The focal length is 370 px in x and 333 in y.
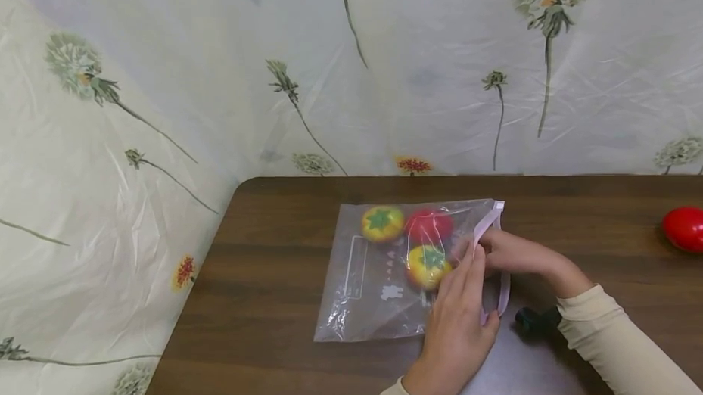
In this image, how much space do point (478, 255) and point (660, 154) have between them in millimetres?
388

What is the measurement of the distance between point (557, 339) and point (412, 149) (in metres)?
0.377

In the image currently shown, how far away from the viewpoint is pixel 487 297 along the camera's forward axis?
1.720 ft

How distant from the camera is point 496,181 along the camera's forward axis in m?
0.700

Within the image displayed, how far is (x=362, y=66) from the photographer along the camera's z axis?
0.510 meters

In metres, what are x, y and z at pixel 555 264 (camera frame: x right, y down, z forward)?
(0.245, 0.089, 0.433)

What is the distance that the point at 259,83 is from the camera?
0.552m

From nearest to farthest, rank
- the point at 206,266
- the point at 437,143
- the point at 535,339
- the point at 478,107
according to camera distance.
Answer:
the point at 535,339
the point at 478,107
the point at 437,143
the point at 206,266

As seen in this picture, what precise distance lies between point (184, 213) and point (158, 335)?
21.1 centimetres

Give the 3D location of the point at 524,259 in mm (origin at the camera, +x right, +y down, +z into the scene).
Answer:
(217, 87, 456)

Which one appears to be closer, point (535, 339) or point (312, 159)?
point (535, 339)

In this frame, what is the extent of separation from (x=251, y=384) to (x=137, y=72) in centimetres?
49.7

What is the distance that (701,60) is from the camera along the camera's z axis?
0.426m

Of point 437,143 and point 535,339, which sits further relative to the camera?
point 437,143

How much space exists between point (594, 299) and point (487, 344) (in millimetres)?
129

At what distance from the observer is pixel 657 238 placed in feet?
1.767

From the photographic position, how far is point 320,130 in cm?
63.1

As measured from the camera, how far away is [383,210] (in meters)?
0.597

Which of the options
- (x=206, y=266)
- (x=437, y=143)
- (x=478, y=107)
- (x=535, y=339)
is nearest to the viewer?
(x=535, y=339)

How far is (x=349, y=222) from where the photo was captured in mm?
636

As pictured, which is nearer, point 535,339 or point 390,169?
point 535,339

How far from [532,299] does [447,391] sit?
0.221m

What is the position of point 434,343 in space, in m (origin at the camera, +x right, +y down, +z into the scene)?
(0.093, 0.181, 0.415)
